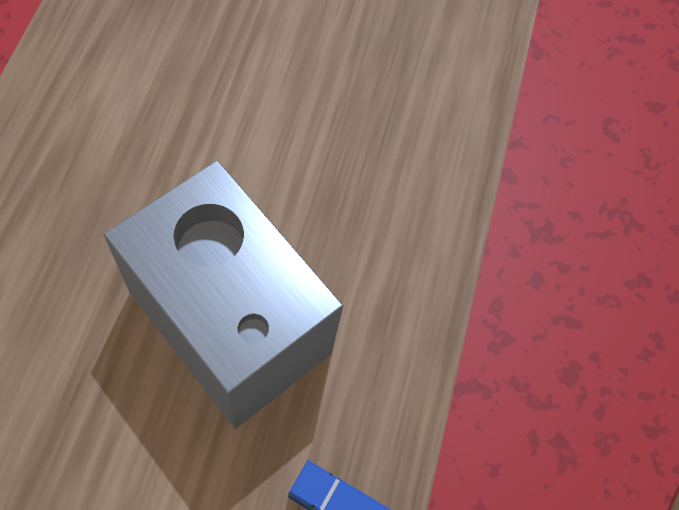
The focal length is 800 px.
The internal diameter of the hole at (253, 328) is 1 cm.
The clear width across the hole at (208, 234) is 3 cm.
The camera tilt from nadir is 24°.
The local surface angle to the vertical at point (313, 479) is 90°.
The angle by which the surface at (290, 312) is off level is 0°.
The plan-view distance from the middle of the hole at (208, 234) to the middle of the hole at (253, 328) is 4 cm.
